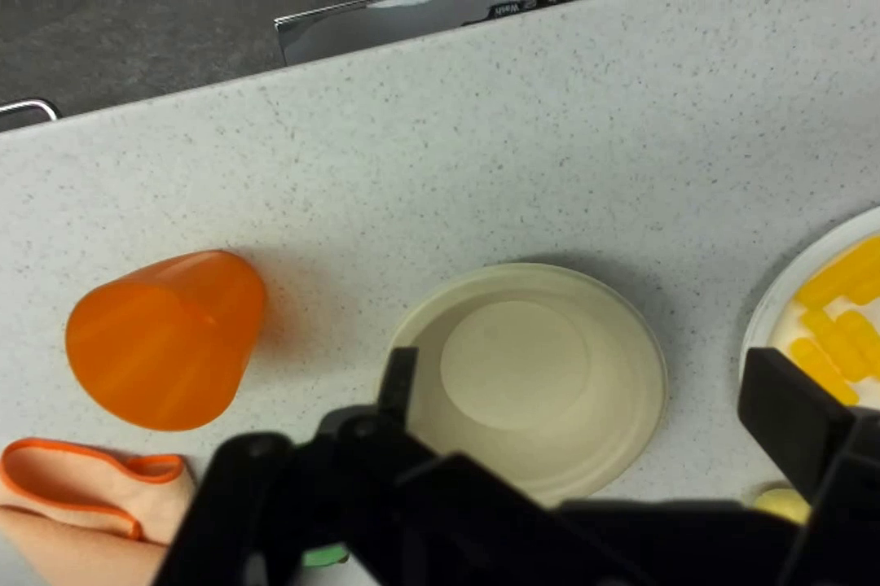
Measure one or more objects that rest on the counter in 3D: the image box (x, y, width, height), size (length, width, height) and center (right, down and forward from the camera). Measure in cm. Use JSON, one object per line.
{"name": "orange plastic cup", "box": [65, 251, 201, 180], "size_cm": [7.5, 7.4, 8.2], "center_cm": [-12.9, 1.6, 31.1]}

